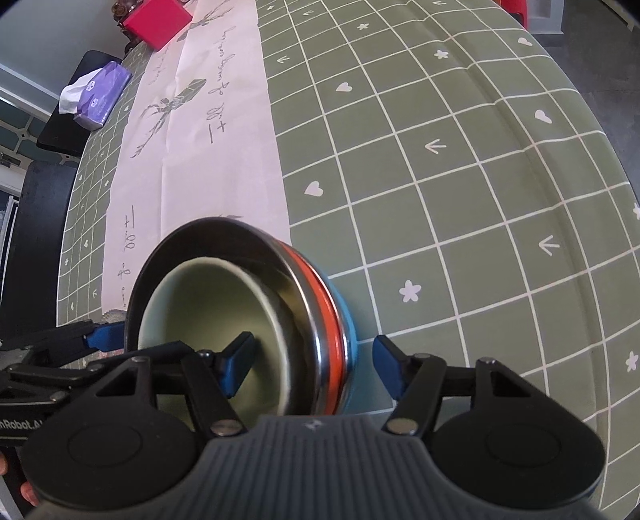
### What is the depth value of pixel <393, 47>?
0.227 metres

### Check whether the distance from the camera to pixel <379, 107> exceeds 0.1 metres. Reply YES or NO.
YES

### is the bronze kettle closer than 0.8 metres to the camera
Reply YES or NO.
I can't spot any bronze kettle.

